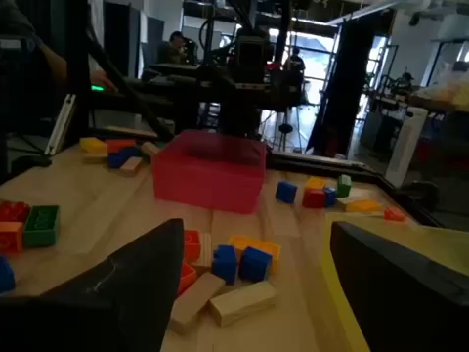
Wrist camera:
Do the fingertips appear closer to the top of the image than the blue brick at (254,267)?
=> yes
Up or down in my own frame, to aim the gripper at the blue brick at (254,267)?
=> down
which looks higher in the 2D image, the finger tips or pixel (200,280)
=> the finger tips
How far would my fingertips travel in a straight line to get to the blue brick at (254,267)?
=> 25.6 cm
